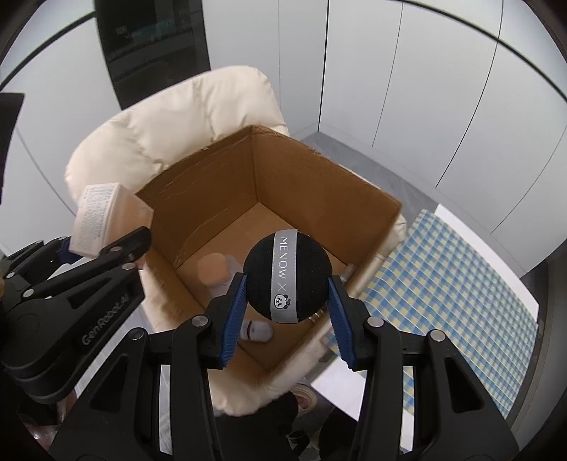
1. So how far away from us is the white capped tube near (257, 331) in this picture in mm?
348 mm
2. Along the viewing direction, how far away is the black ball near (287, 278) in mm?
115 mm
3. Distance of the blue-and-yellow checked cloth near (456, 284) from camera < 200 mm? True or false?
False
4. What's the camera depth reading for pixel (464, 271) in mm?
382 mm
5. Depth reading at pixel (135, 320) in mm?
741 mm
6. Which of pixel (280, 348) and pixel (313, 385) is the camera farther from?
Pixel (280, 348)
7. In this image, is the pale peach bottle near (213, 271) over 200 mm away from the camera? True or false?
True
